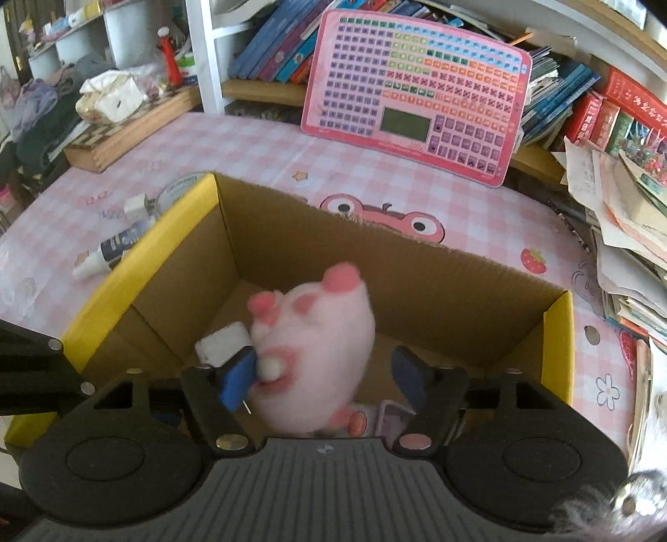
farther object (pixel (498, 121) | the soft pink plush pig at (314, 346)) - pixel (498, 121)
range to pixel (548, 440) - 4.6 cm
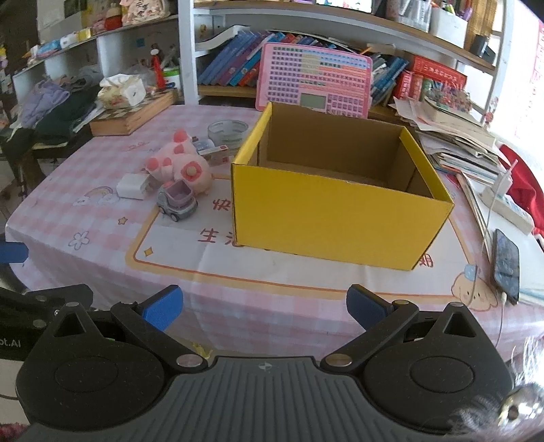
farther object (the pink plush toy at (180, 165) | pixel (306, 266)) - the pink plush toy at (180, 165)
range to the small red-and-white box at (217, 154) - 44.0 cm
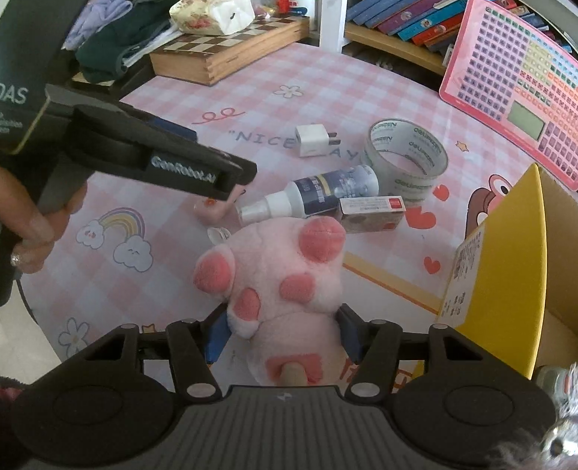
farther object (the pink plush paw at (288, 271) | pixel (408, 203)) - pixel (408, 203)
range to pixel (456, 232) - 23.7 cm
